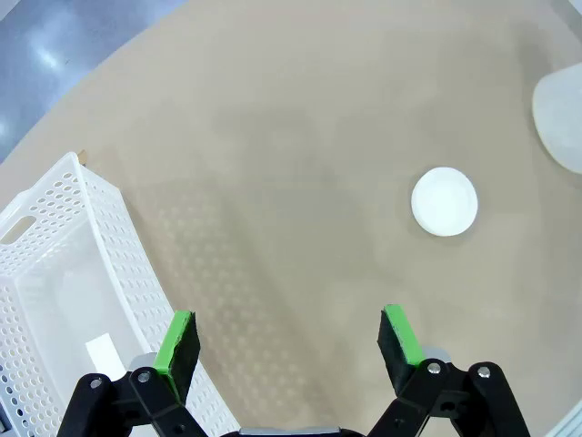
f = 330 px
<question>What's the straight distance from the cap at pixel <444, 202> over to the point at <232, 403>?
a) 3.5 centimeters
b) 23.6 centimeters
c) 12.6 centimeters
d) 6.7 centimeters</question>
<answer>b)</answer>
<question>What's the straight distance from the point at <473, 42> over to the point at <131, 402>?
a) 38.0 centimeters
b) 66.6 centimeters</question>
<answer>a)</answer>
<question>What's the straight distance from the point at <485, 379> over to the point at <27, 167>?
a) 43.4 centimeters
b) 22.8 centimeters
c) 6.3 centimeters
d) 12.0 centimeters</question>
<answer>a)</answer>
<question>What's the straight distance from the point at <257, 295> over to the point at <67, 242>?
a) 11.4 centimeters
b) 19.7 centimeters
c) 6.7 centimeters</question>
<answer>b)</answer>
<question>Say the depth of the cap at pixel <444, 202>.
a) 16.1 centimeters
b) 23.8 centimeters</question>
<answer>b)</answer>
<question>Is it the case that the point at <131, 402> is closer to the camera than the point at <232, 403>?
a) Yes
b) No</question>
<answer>a)</answer>
